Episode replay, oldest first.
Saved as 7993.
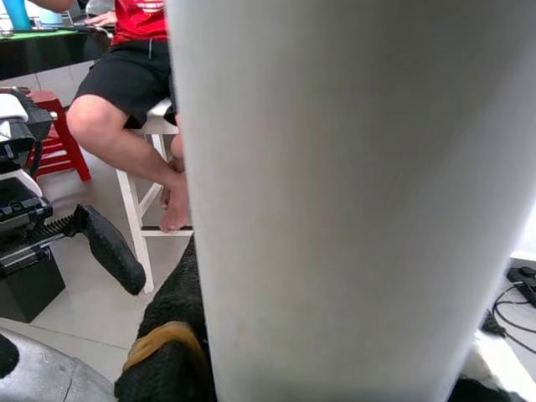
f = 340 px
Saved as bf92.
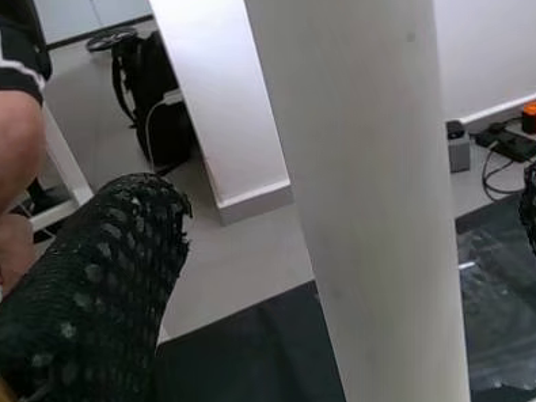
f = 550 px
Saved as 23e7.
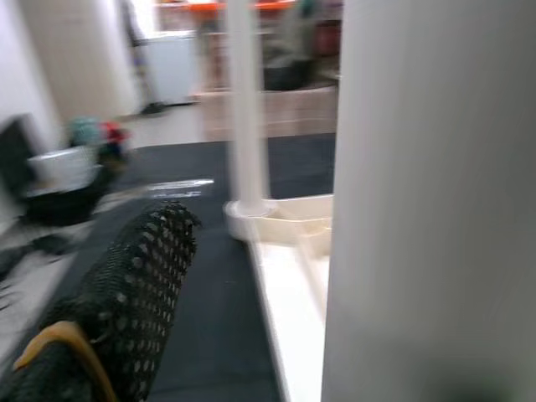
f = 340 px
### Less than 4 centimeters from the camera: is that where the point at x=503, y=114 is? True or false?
false

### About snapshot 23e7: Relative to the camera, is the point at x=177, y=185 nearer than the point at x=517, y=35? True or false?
false

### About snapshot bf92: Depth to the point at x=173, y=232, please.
9.5 centimeters

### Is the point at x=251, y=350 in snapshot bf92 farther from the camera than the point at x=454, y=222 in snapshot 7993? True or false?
true

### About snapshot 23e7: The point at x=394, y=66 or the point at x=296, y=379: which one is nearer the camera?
the point at x=394, y=66

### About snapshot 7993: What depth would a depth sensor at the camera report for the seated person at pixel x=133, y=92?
86.5 centimeters

